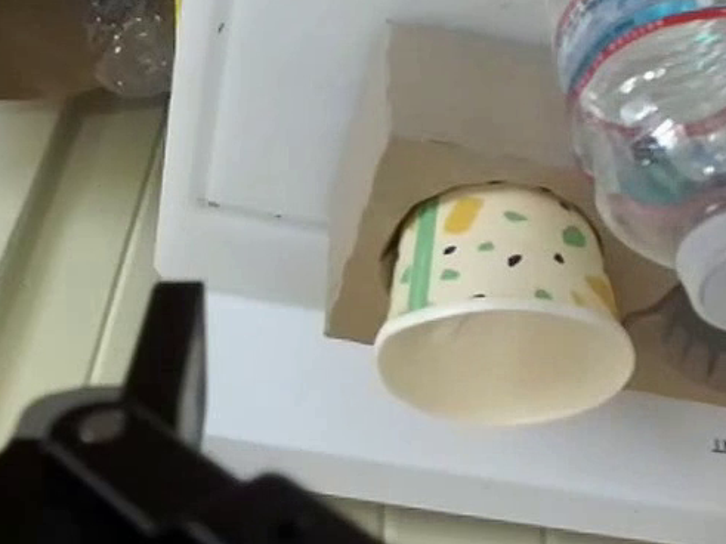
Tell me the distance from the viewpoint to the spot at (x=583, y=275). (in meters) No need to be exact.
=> Approximately 0.37 m.
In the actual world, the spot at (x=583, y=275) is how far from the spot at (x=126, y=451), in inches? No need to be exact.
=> About 11 in, straight-line.
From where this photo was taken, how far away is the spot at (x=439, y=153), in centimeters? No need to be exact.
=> The depth is 37 cm.
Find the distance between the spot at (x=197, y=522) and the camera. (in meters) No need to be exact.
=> It's 0.09 m away.
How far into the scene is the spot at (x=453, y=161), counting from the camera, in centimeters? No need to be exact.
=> Approximately 37 cm.
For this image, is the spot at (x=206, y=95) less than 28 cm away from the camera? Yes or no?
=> no
